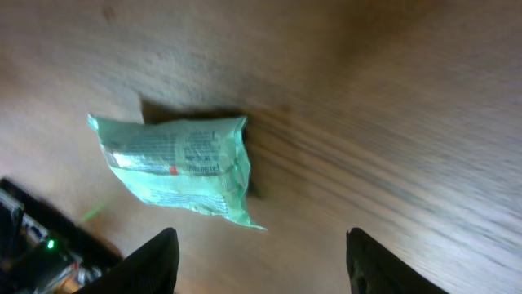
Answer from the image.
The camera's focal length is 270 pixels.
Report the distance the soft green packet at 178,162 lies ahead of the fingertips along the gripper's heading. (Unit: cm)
Approx. 6.8 cm
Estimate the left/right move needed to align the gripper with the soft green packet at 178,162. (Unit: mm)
Left: 48 mm
